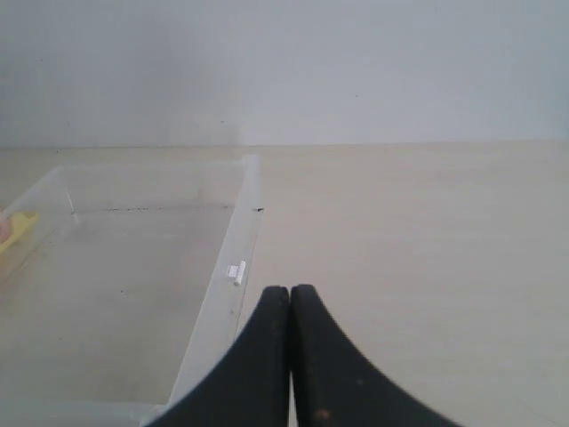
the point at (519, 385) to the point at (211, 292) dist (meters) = 0.223
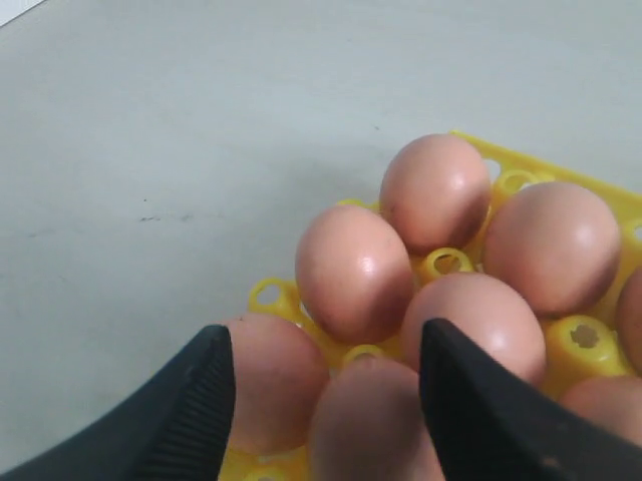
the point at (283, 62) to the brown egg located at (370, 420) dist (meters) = 0.315
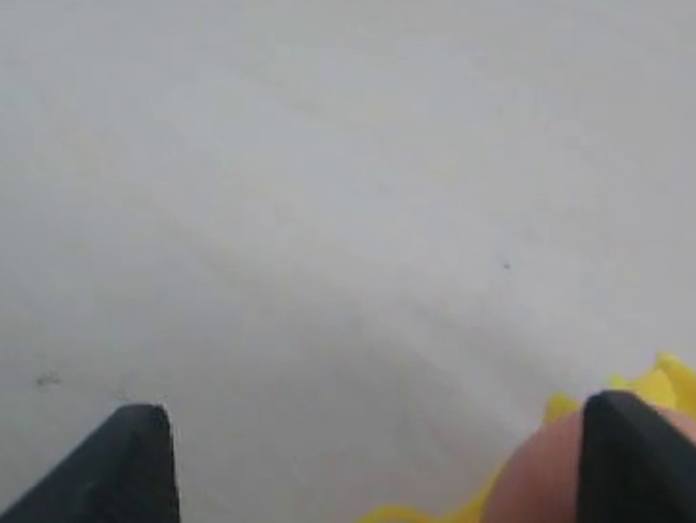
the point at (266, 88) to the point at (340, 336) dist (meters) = 0.129
